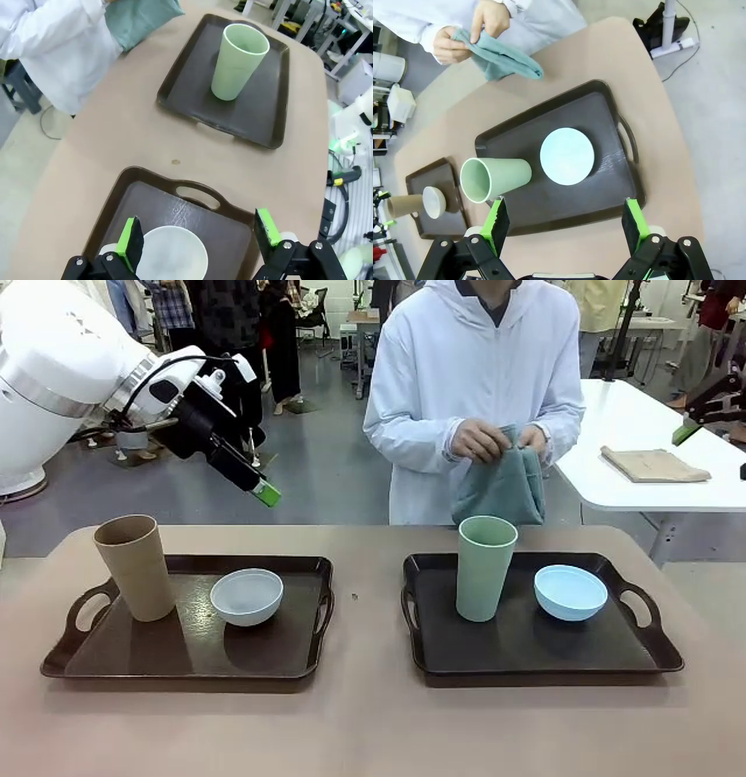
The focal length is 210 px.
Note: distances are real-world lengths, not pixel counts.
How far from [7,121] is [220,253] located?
1.818 meters

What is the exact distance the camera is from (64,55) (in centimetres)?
41.7

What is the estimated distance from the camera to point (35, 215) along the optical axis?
1.058 feet

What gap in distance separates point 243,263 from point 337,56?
2.773 m

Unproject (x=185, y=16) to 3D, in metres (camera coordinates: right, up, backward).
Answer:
(-0.004, 0.405, -0.593)

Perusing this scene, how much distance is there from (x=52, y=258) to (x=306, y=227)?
0.519m

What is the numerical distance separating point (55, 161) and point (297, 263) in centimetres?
43.0

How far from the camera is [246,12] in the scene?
1.688 m

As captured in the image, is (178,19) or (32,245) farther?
(178,19)

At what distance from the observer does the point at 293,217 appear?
1.281ft

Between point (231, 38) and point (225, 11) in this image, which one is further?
point (225, 11)

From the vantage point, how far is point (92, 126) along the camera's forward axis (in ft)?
1.349

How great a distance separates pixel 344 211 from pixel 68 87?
94.8cm

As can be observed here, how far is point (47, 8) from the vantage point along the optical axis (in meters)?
0.274

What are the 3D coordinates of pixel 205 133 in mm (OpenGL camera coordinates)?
(39, 22, -438)

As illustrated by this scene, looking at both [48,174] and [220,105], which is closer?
[48,174]

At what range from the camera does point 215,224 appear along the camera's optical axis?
0.365m

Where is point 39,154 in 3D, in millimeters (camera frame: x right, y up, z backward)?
(-1040, -75, -1250)

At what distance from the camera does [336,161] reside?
633mm

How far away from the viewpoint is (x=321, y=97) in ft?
1.772

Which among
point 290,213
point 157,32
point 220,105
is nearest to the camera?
point 290,213

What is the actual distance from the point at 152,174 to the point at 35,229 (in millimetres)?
263

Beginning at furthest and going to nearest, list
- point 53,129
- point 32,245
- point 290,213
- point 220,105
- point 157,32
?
point 53,129
point 157,32
point 220,105
point 290,213
point 32,245
